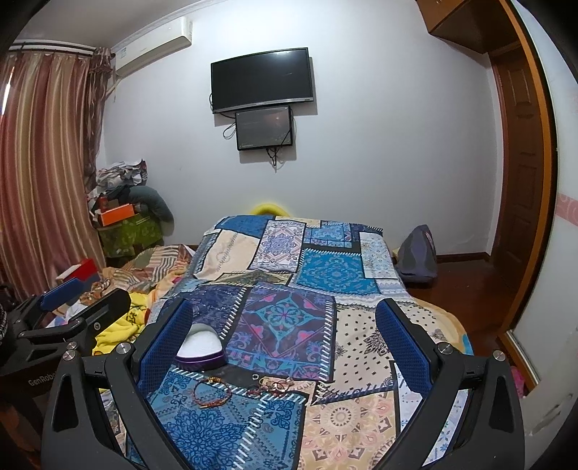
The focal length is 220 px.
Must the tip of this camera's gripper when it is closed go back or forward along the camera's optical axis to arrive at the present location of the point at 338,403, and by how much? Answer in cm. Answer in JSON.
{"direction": "forward", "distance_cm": 11.7}

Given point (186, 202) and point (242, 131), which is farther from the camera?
point (186, 202)

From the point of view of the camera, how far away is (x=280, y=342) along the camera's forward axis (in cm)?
39.0

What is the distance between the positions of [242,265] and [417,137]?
1.515 metres

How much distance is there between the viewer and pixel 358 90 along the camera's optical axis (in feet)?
4.136

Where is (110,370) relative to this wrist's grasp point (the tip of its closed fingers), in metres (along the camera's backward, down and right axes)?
(0.078, 0.010, -0.062)

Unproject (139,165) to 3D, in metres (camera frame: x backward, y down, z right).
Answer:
(-1.569, -0.631, -1.217)

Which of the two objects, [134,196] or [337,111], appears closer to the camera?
[337,111]

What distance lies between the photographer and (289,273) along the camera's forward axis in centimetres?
71.0

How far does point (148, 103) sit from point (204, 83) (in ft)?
1.922

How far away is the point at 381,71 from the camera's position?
3.822 ft

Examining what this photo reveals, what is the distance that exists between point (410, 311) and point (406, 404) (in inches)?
9.25

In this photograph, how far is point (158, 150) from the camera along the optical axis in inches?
63.43

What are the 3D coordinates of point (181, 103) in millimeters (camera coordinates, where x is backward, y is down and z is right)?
(-1446, -1106, -819)

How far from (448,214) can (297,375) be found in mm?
1839

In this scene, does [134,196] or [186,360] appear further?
[134,196]

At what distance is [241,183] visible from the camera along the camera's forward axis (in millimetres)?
1641

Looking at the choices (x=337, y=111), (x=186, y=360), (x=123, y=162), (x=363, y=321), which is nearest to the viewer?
(x=186, y=360)

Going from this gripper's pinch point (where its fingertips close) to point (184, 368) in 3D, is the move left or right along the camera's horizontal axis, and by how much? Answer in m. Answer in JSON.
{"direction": "left", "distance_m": 0.169}

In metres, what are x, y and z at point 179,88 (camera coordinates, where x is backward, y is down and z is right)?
(-1.393, -1.248, -0.844)

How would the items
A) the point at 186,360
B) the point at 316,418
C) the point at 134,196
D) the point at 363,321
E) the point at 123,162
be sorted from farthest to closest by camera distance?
the point at 123,162 → the point at 134,196 → the point at 363,321 → the point at 186,360 → the point at 316,418

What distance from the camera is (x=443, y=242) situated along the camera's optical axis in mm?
1576

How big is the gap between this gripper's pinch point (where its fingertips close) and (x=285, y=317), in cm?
32.9

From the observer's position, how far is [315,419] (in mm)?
237

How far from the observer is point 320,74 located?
4.115 ft

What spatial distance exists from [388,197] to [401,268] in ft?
1.747

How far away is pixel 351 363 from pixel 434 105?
1835 mm
